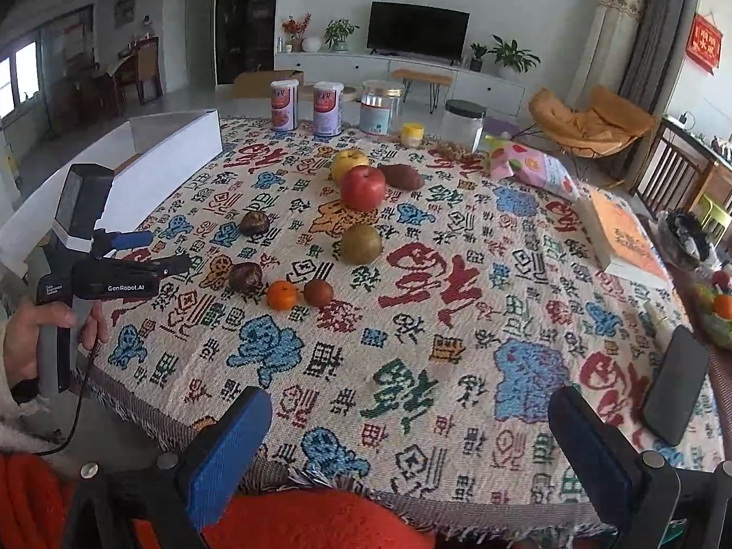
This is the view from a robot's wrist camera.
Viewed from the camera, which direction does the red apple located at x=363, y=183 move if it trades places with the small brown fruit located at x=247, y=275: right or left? left
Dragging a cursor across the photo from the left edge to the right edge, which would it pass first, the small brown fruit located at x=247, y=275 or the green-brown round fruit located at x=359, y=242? the small brown fruit
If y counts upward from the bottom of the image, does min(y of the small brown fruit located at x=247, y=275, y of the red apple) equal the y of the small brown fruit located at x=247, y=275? yes
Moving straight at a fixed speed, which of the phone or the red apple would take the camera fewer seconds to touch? the phone
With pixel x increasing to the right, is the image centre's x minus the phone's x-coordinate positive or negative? negative
